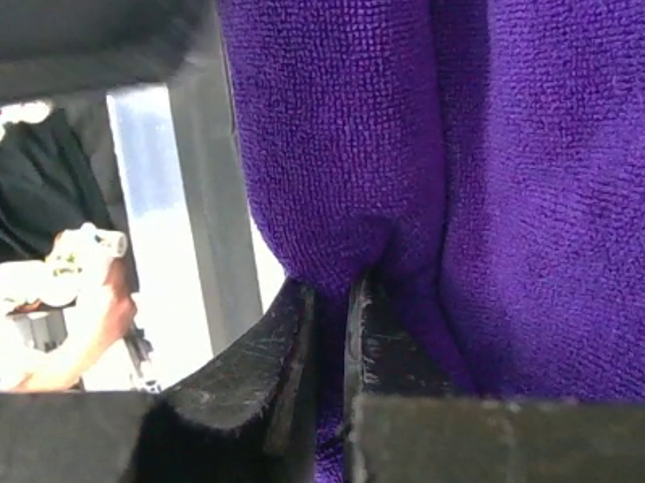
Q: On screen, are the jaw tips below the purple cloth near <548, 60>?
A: Yes.
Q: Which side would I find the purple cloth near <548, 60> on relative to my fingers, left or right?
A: Relative to the end effector, the purple cloth near <548, 60> falls on the right.
